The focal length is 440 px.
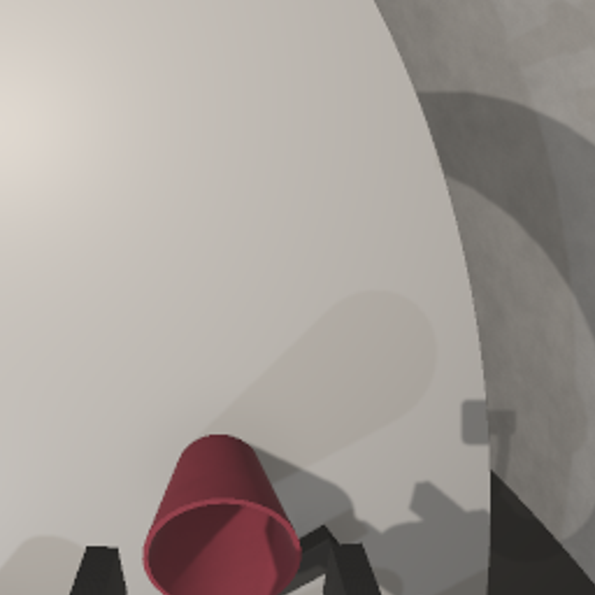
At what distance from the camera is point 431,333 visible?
0.29 meters

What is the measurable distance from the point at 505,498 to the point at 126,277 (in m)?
1.34

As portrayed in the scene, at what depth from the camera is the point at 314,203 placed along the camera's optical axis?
0.26 m

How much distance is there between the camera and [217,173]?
0.820ft

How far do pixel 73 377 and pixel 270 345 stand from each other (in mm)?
130

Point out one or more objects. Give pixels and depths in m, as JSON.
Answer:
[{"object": "cup", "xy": [219, 538], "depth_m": 0.249}]

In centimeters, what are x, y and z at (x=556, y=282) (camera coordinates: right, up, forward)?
(39.0, 4.6, 58.7)

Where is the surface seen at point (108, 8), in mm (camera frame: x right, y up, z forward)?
(-104, 193, 220)

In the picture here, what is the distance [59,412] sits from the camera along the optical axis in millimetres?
251

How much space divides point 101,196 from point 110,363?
10.5 centimetres

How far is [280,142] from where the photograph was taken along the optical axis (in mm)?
254

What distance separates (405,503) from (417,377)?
0.351ft

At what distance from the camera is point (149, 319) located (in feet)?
0.84

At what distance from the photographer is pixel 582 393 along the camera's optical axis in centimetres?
57.4

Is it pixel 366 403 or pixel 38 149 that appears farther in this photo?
pixel 366 403

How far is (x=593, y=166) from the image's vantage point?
44.3 cm
